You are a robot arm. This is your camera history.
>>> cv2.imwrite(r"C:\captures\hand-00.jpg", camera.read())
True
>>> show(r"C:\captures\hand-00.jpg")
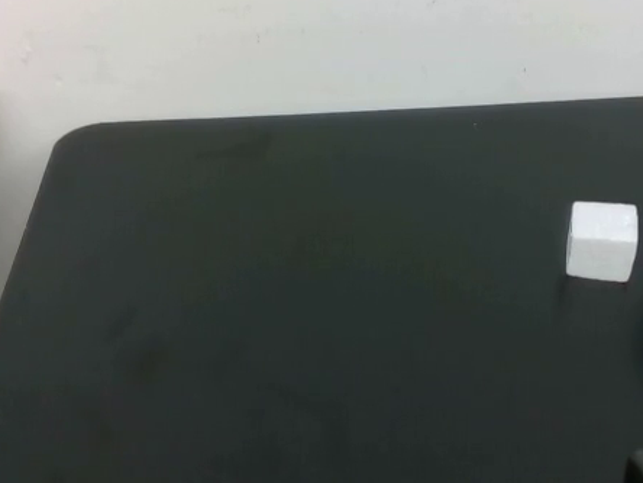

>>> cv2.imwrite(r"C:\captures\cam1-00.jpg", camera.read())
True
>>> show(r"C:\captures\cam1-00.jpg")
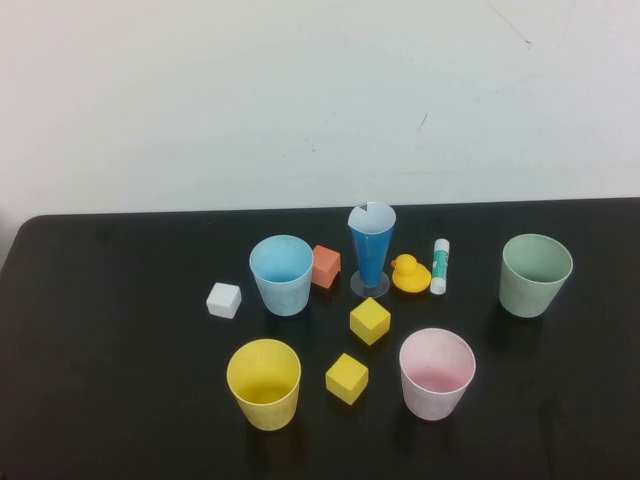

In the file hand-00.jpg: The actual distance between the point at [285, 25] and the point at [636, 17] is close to 245 mm.
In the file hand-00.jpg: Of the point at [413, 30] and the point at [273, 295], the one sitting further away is the point at [413, 30].
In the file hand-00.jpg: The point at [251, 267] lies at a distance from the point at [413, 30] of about 228 mm.
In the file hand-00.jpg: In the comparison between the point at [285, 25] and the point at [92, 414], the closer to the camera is the point at [92, 414].
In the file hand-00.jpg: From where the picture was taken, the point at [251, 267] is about 507 mm away.
